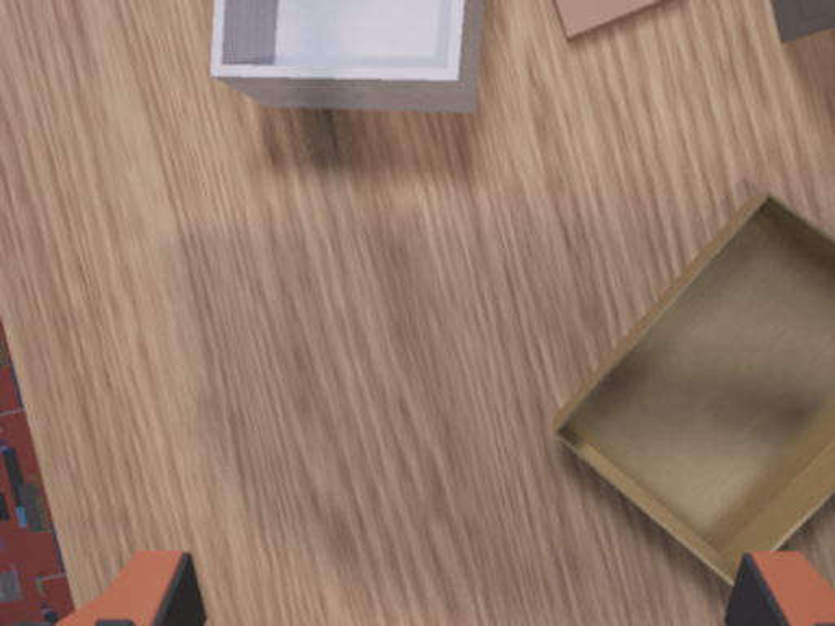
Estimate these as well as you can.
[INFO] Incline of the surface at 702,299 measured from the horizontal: 0 deg
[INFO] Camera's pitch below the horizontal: 77 deg
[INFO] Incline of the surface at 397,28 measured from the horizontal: 0 deg
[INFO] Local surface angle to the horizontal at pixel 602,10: 0 deg
